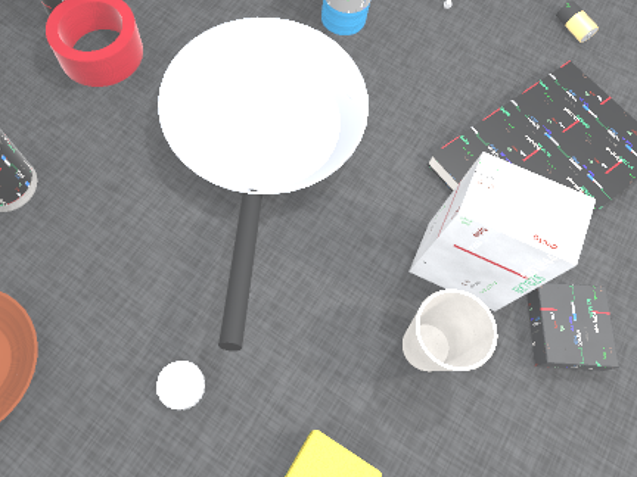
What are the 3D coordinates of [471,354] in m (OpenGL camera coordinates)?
(0.141, -0.107, -0.514)

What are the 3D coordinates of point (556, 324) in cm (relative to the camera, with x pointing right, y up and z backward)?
(24.1, -8.7, -56.7)

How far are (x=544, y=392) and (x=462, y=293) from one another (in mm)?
164

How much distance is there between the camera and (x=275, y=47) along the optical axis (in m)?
0.67

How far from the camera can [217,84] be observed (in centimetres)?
65.9

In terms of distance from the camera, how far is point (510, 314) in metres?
0.59

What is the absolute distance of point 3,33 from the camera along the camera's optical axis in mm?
663

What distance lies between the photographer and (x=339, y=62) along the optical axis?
2.134ft

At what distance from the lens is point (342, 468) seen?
1.592 ft

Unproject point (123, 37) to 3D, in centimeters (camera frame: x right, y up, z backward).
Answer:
(-23.1, 23.8, -61.9)

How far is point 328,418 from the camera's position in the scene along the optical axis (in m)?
0.54

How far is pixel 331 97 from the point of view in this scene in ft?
2.19

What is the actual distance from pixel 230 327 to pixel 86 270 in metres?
0.19

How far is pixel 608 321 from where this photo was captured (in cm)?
57.3
